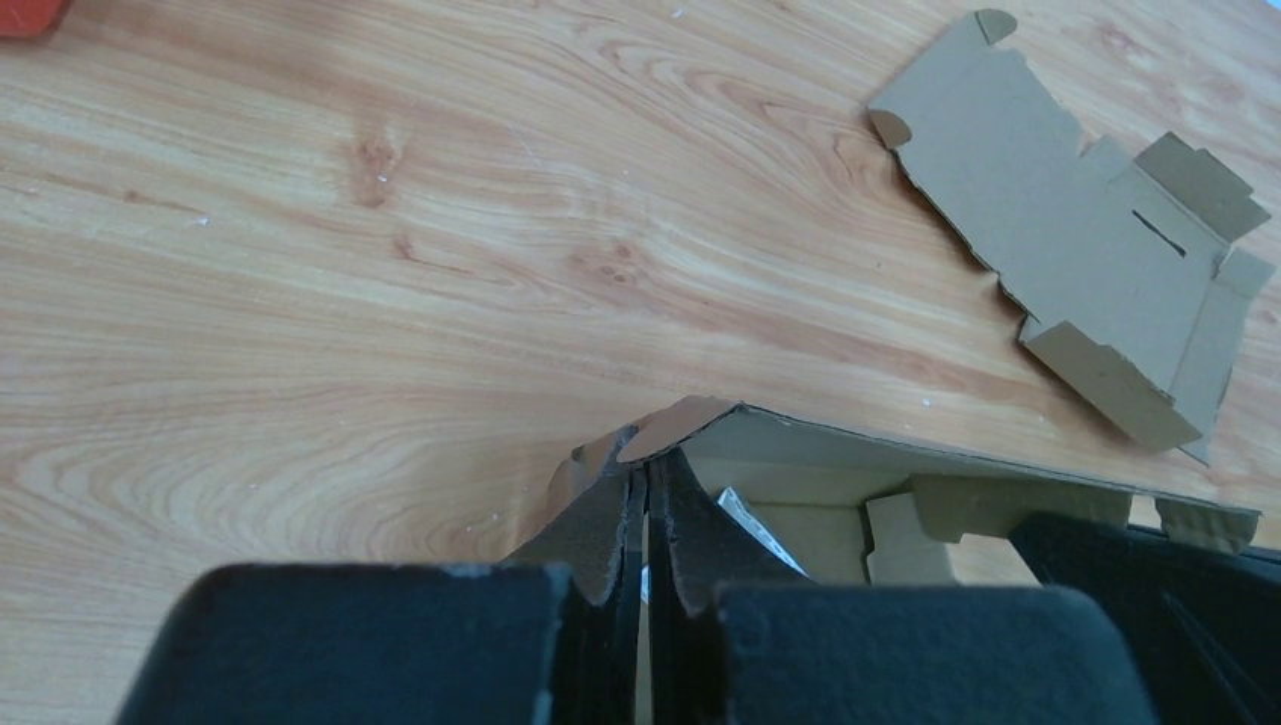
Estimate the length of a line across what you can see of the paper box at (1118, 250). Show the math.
Actual size ≈ 23.6 cm
Edge pixels: (907, 69), (1236, 351)
Size in the image = sqrt((1236 - 907)^2 + (351 - 69)^2) = 433 px
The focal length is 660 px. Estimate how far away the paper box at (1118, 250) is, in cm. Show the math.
Depth = focal length * actual size / size in the image = 660 * 23.6 / 433 = 36.0 cm
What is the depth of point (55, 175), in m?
0.19
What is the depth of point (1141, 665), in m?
0.15
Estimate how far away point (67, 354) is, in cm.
17.4
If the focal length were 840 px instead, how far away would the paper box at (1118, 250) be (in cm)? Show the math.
Depth = focal length * actual size / size in the image = 840 * 23.6 / 433 = 45.8 cm
